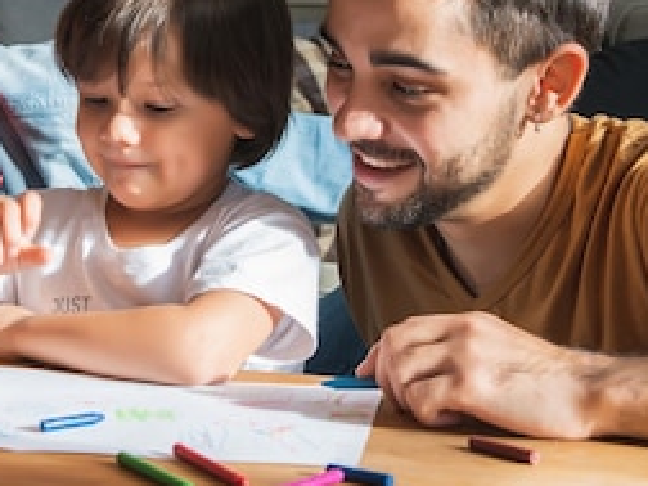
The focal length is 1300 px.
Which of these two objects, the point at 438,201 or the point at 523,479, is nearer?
the point at 523,479

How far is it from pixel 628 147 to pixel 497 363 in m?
0.41

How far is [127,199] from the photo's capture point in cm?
124

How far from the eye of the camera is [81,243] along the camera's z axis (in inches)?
50.8

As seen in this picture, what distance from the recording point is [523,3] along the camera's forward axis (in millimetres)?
1176

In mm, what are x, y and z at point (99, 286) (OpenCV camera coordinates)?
(-221, 44, 1272)

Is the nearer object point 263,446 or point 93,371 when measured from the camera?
point 263,446

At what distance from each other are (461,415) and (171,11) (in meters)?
0.53

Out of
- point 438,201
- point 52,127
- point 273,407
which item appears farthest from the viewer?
point 52,127

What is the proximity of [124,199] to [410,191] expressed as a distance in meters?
0.28

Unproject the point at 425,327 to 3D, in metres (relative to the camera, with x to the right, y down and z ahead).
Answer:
(0.07, 0.06, 0.93)

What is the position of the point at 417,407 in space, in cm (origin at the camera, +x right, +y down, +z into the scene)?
(6, 11, 88)

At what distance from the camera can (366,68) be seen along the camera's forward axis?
1.13 meters

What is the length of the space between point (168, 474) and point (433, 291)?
601 mm

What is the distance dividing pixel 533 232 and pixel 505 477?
0.48 meters

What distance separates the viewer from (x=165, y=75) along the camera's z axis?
1226 millimetres

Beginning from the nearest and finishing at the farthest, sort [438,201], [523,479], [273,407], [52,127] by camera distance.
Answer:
[523,479] < [273,407] < [438,201] < [52,127]

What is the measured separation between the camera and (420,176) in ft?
3.78

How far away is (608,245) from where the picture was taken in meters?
1.19

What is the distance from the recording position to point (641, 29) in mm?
2160

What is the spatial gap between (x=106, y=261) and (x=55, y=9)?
1.17 m

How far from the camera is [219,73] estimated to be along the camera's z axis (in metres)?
1.26

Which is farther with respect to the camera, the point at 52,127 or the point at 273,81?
the point at 52,127
